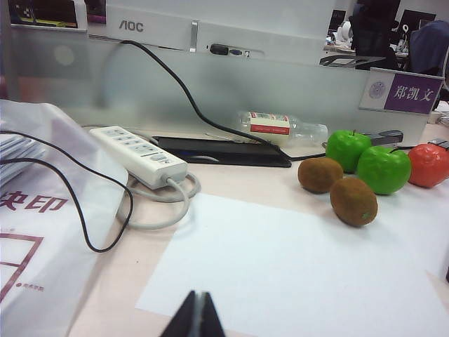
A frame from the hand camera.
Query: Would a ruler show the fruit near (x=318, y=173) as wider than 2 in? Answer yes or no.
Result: yes
